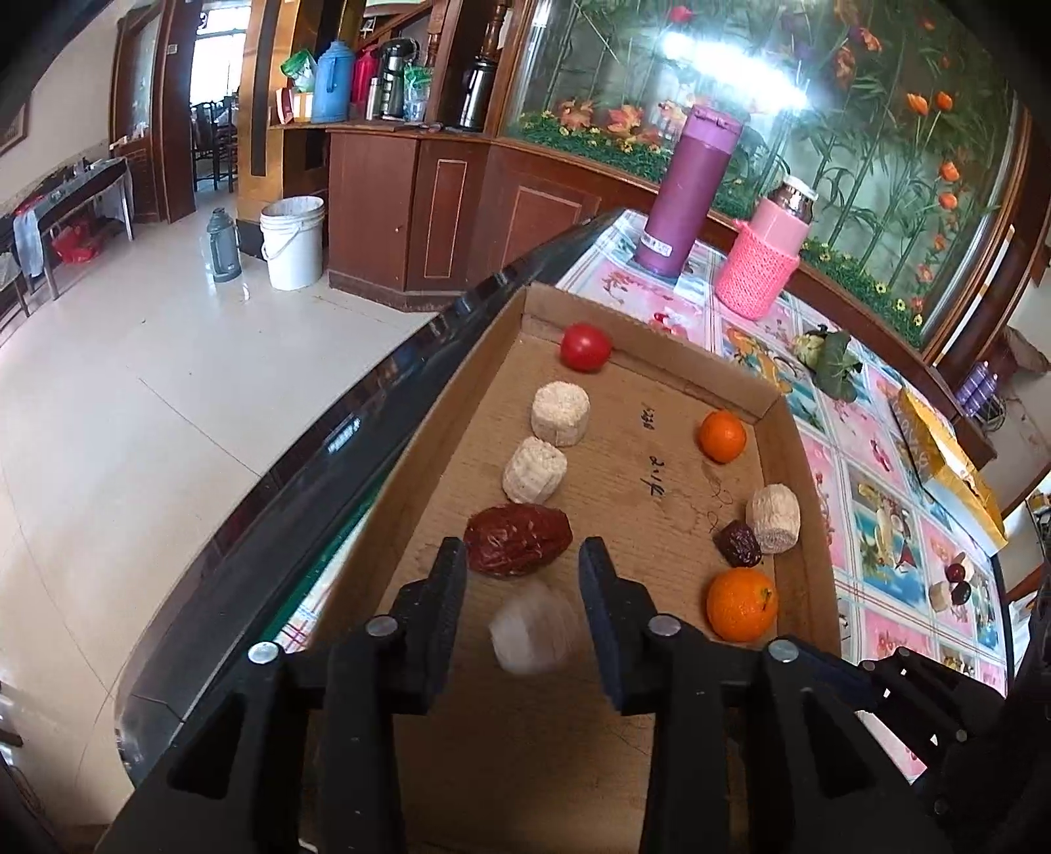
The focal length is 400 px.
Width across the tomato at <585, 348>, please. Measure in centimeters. Close to 3.3 centimeters.
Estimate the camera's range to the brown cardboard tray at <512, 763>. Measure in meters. Estimated at 0.111 meters.
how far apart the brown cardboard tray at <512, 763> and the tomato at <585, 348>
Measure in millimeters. ~225 millimeters
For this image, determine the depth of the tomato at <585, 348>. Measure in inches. 9.7 inches.
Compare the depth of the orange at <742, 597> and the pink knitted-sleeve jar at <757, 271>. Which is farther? I'd go with the pink knitted-sleeve jar.
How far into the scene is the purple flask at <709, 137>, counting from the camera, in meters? Approximately 0.301 meters.
